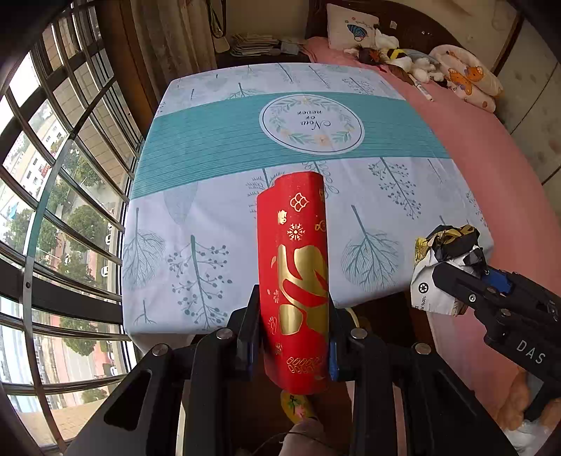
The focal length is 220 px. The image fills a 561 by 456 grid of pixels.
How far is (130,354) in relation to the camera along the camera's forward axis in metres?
0.444

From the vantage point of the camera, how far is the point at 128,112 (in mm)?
588

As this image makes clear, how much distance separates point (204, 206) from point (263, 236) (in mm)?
220

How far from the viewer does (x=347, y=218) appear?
11.46 inches

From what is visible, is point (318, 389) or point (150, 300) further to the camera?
point (150, 300)

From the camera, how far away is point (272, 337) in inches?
3.43

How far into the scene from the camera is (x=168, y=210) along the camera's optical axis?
280mm

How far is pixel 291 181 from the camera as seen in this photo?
0.287 ft

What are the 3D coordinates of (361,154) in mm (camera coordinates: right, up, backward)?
(128, 150, -344)

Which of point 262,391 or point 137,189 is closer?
point 137,189

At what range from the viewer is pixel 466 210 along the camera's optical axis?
0.322m

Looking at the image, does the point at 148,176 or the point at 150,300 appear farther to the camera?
the point at 148,176

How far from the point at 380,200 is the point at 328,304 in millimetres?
264

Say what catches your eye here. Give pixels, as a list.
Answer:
- barred window (52, 175)
- teal band (245, 129)
- pink bed (508, 168)

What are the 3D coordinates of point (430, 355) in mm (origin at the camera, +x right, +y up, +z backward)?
(53, -43, -59)

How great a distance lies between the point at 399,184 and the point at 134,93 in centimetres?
96.9

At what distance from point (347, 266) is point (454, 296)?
0.509 ft

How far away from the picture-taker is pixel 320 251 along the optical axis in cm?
8.5
